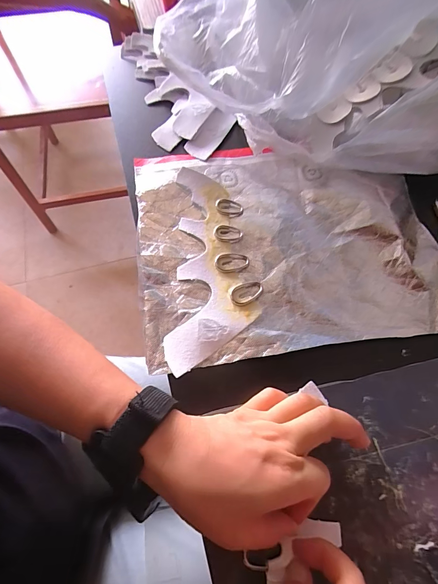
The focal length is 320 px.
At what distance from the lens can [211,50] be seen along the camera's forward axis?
0.381 metres

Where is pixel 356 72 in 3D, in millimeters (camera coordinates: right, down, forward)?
(138, -221, 321)

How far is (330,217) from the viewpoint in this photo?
13.32 inches

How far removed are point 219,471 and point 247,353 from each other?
0.344 ft

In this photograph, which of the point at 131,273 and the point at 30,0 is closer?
the point at 30,0

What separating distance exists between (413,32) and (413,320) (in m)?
0.301

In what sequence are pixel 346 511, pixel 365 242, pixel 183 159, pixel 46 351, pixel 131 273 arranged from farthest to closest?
pixel 131 273 > pixel 183 159 > pixel 365 242 > pixel 346 511 > pixel 46 351

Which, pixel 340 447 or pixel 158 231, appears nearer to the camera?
pixel 340 447

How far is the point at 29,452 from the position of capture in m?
0.293

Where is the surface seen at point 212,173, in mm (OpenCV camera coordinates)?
(-7, -133, 360)

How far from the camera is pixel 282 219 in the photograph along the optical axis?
334mm

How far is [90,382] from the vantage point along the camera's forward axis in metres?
0.197

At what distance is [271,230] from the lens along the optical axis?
32.8 centimetres

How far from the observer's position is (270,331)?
11.06 inches

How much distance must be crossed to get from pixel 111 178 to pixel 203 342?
52.18 inches

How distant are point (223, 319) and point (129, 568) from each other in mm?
283

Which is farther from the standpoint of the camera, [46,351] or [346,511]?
[346,511]

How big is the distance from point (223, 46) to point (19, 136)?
1.298 m

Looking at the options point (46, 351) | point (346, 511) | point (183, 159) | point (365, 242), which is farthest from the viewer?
point (183, 159)

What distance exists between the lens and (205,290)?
30.1 cm

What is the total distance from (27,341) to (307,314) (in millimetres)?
219

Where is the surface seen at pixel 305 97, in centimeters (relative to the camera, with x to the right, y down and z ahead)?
(8.8, -19.6, 32.1)

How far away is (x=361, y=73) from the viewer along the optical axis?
12.95 inches
